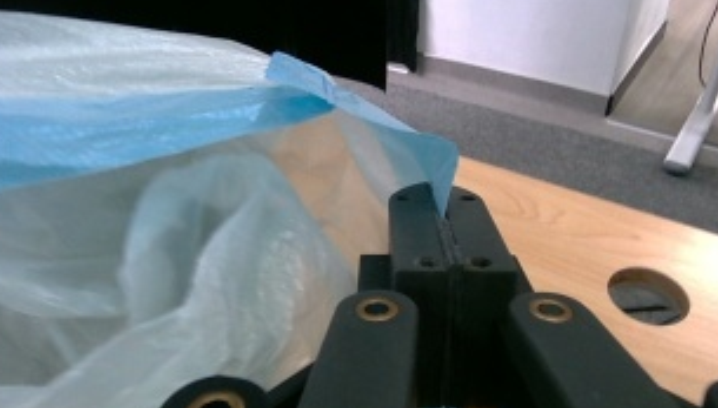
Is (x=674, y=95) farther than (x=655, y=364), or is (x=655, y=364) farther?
(x=674, y=95)

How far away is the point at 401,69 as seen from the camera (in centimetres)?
197.0

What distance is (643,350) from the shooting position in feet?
0.964

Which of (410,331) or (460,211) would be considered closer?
(410,331)

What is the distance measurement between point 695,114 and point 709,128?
66 mm

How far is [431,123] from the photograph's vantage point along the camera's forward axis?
1745 mm

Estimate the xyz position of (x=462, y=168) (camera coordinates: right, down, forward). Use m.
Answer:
(0.093, -0.031, 0.451)

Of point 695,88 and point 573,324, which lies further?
point 695,88

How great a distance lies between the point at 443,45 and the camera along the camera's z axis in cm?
183.6

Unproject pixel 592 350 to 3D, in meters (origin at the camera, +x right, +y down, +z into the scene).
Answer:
(0.029, 0.018, 0.062)

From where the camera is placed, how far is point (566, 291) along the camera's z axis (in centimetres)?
33.3

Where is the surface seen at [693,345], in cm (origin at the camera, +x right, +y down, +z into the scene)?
(19.8, 8.4, 29.2)

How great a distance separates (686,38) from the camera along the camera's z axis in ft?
6.620

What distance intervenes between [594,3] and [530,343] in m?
1.702

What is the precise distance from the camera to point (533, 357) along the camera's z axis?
0.063 m

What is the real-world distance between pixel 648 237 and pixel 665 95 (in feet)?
5.337

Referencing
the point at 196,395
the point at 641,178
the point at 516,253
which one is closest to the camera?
the point at 196,395

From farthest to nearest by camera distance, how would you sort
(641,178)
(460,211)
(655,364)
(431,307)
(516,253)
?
(641,178) → (516,253) → (655,364) → (460,211) → (431,307)

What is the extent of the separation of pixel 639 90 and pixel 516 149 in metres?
0.567

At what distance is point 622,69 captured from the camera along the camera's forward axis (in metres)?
1.634

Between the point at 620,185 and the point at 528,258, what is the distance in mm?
1186

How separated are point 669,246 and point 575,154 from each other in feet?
4.078

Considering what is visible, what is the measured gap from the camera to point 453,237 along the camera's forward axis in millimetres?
91
